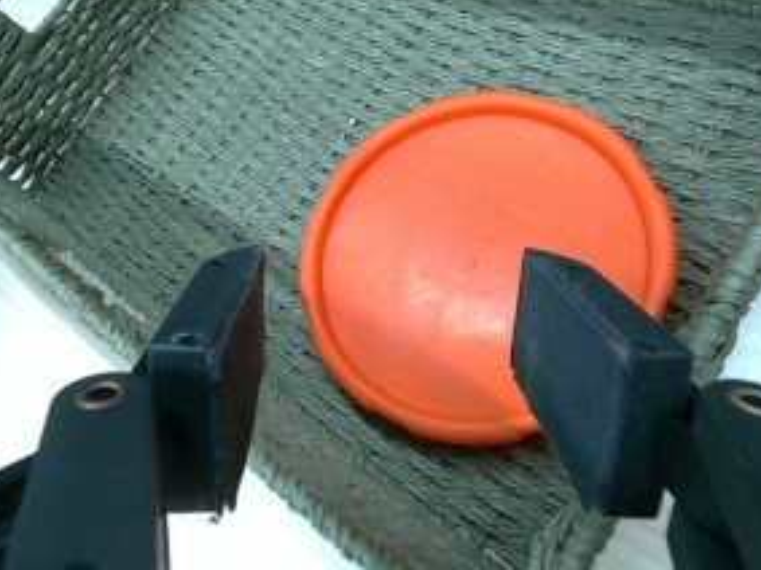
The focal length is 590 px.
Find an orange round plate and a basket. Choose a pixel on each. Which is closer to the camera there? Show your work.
Orange round plate: pixel (498, 173), depth ~ 24.7 cm
Basket: pixel (138, 133), depth ~ 38.1 cm
Depths: 24.7 < 38.1
Closer to the camera: orange round plate
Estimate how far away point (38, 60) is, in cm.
35.6
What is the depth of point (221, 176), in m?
0.34
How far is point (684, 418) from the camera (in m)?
0.07
